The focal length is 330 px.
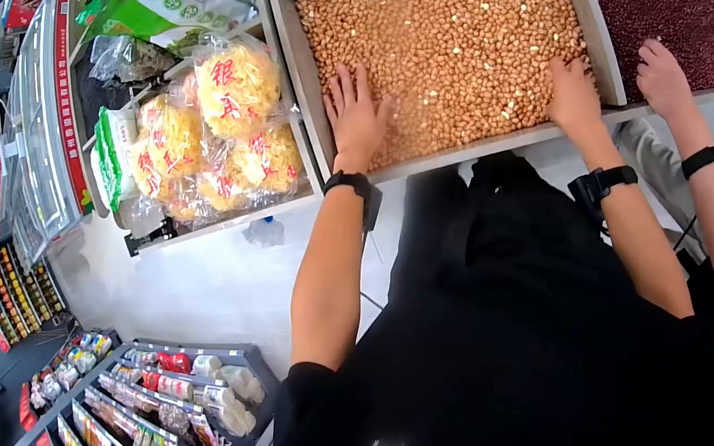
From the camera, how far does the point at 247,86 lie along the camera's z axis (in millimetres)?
444

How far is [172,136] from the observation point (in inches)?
20.82

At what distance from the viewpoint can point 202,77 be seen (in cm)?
43.7

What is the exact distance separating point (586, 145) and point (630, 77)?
0.856 feet

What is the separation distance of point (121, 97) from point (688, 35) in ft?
4.981

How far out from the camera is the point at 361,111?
52.3cm

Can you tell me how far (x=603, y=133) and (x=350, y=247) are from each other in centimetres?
35.4

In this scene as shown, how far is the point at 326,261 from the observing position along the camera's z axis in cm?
35.6

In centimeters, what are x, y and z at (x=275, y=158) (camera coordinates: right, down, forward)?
(-14.7, -11.2, 57.3)

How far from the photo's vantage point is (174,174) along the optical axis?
22.18 inches

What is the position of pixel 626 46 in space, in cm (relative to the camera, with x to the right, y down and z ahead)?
(45.9, -30.9, 37.5)

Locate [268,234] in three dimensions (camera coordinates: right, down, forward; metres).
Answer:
(-0.291, 0.039, 1.063)

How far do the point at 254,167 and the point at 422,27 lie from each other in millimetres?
387

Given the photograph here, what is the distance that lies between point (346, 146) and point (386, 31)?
8.89 inches

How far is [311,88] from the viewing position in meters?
0.542

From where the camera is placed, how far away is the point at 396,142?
0.570 meters

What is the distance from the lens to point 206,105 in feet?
1.510
